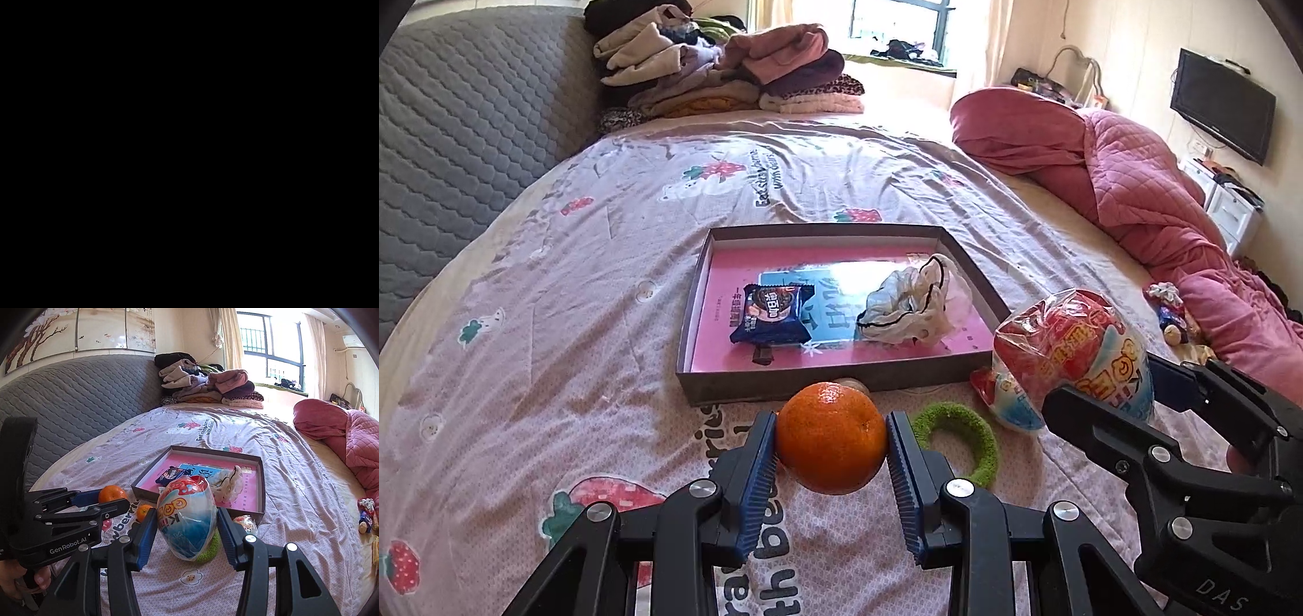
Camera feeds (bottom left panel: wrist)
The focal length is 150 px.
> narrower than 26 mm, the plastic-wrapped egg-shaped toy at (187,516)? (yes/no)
No.
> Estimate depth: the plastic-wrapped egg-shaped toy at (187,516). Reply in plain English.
From the look of it, the plastic-wrapped egg-shaped toy at (187,516) is 92 mm from the camera.
